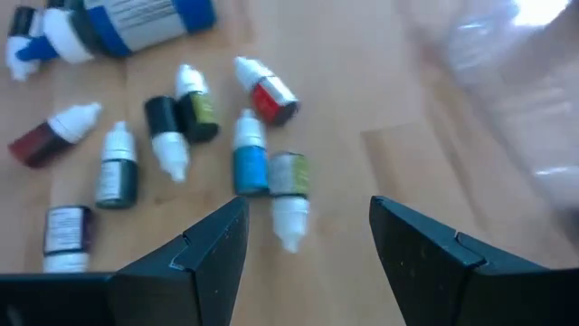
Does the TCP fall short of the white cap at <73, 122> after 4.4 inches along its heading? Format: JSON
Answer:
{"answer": false}
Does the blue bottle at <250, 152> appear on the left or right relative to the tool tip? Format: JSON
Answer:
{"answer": "left"}
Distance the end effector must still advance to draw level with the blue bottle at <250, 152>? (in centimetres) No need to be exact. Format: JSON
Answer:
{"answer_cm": 5}
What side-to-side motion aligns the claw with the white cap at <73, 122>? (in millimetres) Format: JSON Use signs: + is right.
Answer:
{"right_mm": -131}
